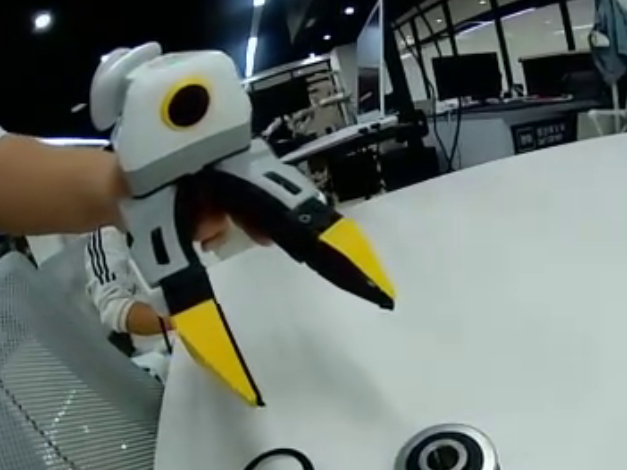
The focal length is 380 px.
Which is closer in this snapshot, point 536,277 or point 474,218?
point 536,277

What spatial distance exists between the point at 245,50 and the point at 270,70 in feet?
1.47

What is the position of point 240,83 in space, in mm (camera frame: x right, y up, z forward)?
(-44, 82, 192)

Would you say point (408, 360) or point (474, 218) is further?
point (474, 218)

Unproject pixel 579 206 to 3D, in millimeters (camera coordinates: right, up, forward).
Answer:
(286, 45, 342)

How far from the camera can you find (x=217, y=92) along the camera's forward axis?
18.5 centimetres

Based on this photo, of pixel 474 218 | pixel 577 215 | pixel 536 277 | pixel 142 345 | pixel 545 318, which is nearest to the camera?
pixel 545 318

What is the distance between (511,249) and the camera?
0.982ft

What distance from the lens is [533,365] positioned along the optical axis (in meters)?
0.17

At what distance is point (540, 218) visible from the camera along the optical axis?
1.119 feet

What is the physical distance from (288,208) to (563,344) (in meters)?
0.17

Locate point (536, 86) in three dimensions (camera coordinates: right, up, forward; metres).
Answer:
(1.726, 1.352, 2.612)

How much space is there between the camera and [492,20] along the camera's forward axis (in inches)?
132.57

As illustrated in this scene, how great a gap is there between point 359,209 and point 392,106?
24.2 cm

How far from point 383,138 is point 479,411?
0.65 metres

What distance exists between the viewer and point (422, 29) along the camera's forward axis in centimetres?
431.3

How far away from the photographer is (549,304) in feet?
0.68

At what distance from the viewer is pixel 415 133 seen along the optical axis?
2.499ft

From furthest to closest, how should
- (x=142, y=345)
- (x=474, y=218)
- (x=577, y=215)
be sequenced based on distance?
1. (x=142, y=345)
2. (x=474, y=218)
3. (x=577, y=215)

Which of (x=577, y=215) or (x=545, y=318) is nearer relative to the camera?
(x=545, y=318)

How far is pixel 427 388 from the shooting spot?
183mm

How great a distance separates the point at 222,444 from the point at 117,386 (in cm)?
12.8

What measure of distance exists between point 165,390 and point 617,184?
0.56 metres
